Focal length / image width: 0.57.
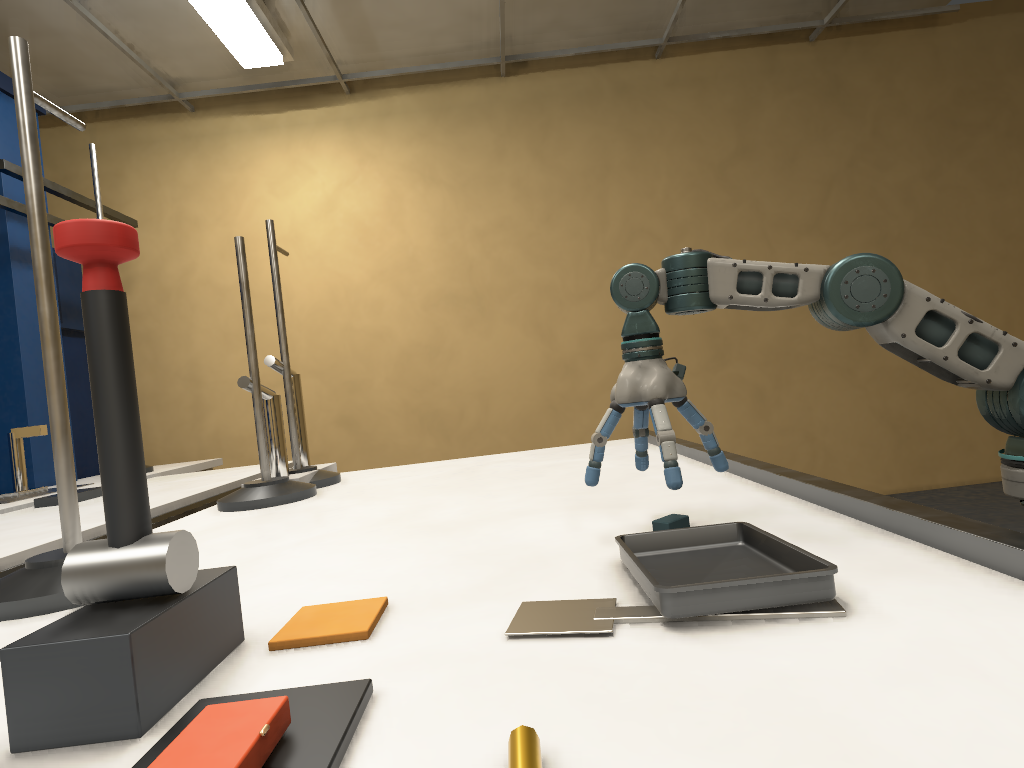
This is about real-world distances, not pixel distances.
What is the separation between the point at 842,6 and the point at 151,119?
5141 millimetres

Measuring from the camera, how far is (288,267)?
4600 millimetres

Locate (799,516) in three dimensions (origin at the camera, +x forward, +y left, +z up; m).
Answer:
(0.866, -0.414, -0.191)

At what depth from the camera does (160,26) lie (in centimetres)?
375.8

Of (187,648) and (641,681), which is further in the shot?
(187,648)

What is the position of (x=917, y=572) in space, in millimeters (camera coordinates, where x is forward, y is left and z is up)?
(602, -406, -189)

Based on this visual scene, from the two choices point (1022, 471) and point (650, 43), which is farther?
point (650, 43)

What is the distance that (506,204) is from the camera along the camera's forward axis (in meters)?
4.616

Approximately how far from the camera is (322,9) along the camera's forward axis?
377.8 centimetres

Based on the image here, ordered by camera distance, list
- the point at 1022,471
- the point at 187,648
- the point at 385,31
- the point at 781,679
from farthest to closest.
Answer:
the point at 385,31
the point at 1022,471
the point at 187,648
the point at 781,679

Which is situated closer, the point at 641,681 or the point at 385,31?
the point at 641,681

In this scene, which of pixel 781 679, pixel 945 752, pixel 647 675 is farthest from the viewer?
pixel 647 675

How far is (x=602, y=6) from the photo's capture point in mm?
4082

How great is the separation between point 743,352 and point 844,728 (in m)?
4.550

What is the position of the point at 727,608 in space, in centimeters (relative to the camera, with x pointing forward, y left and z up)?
(53.7, -19.3, -20.1)

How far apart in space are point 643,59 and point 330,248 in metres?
2.817

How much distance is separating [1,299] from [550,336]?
3.356 metres

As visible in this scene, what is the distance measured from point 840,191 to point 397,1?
3487 millimetres

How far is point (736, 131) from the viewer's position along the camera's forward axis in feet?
15.199

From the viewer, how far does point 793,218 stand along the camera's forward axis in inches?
182.16

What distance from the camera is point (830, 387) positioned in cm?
461.2

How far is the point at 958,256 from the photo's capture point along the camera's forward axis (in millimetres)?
4630

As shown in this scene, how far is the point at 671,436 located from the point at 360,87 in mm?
4702
